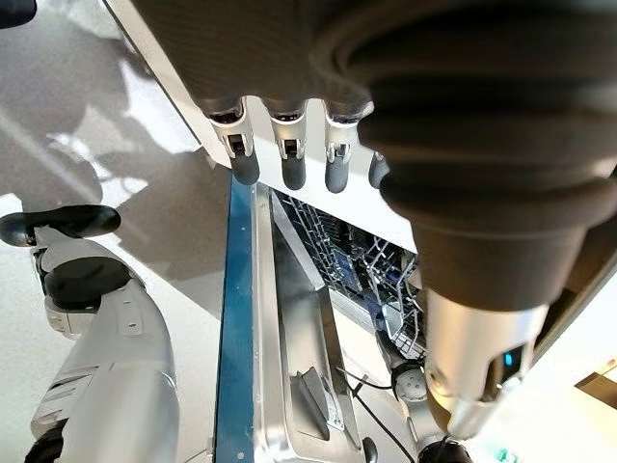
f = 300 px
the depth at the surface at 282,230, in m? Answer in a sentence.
The surface at 282,230 has a depth from the camera of 0.679m.
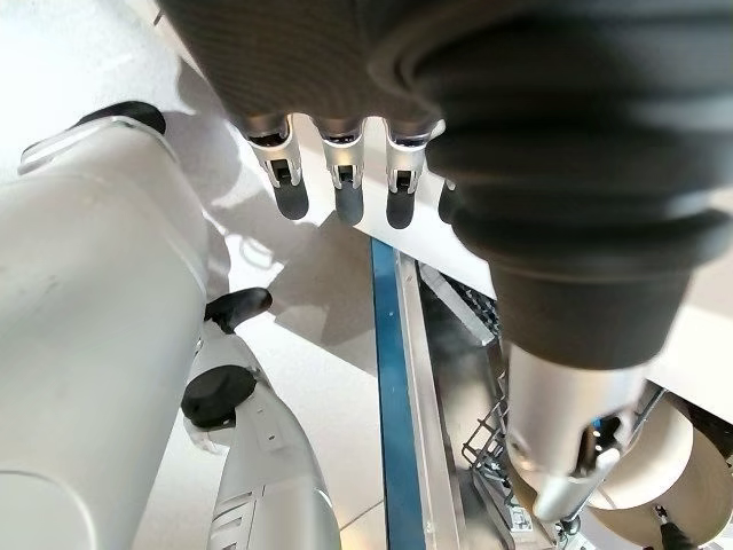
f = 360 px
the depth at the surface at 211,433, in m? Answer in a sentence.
The surface at 211,433 has a depth from the camera of 0.420m.
